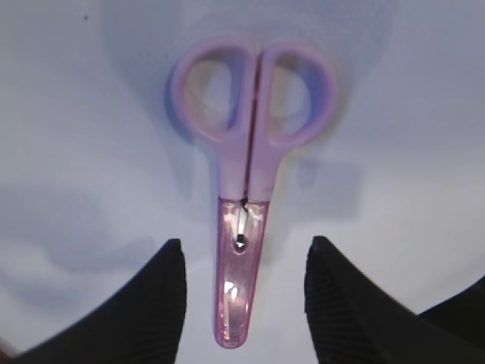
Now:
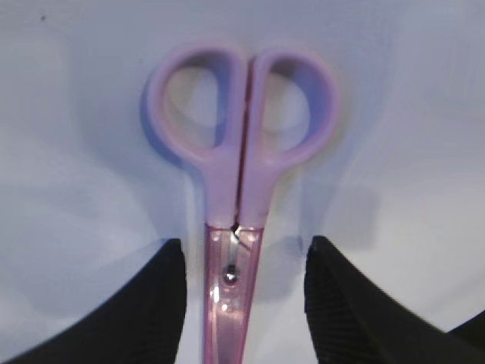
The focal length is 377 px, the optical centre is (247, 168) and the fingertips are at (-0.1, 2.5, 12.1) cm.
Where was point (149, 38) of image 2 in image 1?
[173, 36]
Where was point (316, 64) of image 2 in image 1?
[315, 58]
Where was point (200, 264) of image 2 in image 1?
[214, 234]
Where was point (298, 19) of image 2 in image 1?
[301, 19]
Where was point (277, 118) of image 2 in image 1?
[283, 105]
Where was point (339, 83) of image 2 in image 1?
[336, 75]
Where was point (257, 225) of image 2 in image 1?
[264, 199]
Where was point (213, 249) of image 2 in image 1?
[225, 219]
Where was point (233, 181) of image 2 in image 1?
[243, 159]
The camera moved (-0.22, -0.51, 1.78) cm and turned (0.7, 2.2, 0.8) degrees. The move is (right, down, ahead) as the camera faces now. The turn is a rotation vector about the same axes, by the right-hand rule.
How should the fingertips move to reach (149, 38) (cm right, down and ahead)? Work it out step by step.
Match in image 1: (173, 36)
Lens distortion: small
With the camera's turn undone = (173, 36) rotated by (-0.7, -2.2, -0.8) degrees = (156, 41)
Shift in x = 156 - 149 = 7 px, too small to triangulate
Depth ≈ 10.2 cm
Right of the camera = (x - centre x) × depth / focal length = (149 - 247) × 10.2 / 377 = -2.7 cm
Down from the camera = (y - centre y) × depth / focal length = (38 - 168) × 10.2 / 377 = -3.5 cm
From the fingertips = (right, down, depth) - fingertips = (-2.7, -3.5, 10.2) - (-0.1, 2.5, 12.1) = (-2.6, -6.0, -1.9) cm
Would closing now pinch that exact spot? no
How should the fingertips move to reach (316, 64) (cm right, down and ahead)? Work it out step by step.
Match in image 1: (315, 58)
Lens distortion: small
With the camera's turn undone = (315, 58) rotated by (-0.7, -2.2, -0.8) degrees = (298, 63)
Shift in x = 298 - 316 = -18 px
Pixels from centre = 298 - 247 = 51 px
Depth = (focal length × move right - pixels from centre × move ahead) / shift = (377 × (-0.22) - 51 × 1.78) / (-18) = (-82.94 - 90.78) / (-18) = -173.72 / (-18) = 9.7 cm
Right of the camera = (x - centre x) × depth / focal length = (316 - 247) × 9.7 / 377 = 1.8 cm
Down from the camera = (y - centre y) × depth / focal length = (64 - 168) × 9.7 / 377 = -2.7 cm
From the fingertips = (right, down, depth) - fingertips = (1.8, -2.7, 9.7) - (-0.1, 2.5, 12.1) = (1.9, -5.2, -2.4) cm
Would closing now pinch that exact spot? no
